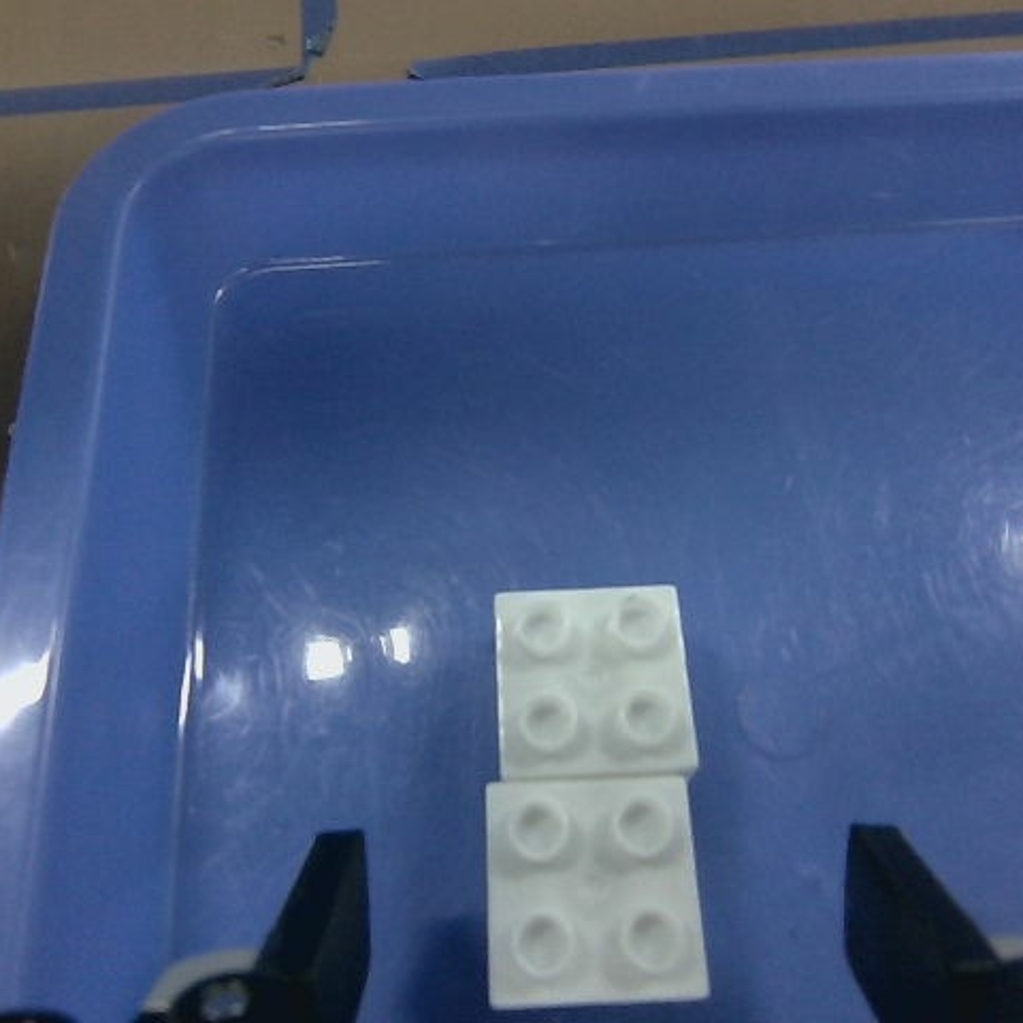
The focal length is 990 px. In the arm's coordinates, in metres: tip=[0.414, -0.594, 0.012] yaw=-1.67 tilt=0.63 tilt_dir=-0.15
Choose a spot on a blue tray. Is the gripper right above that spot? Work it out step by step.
Blue tray: at (789, 342)
Where the gripper would land: (603, 868)
Error right in the picture ≈ 0.049 m
Error up in the picture ≈ 0.113 m
Picture right, in the arm's axes = (cos(yaw), sin(yaw)) = (cos(-1.67), sin(-1.67)) = (-0.099, -0.995)
Picture up, in the arm's axes = (-sin(yaw), cos(yaw)) = (0.995, -0.099)
Move = error right × picture right + error up × picture up = 0.049 × (-0.099, -0.995) + 0.113 × (0.995, -0.099) = (0.108, -0.060) m
Target = tip + move = (0.414, -0.594) + (0.108, -0.060) = (0.522, -0.654) m
Distance to move = √(0.108² + (-0.060)²) = 0.124 m
Lined up (within 0.02 m)? 0.124 ≥ 0.02, so no
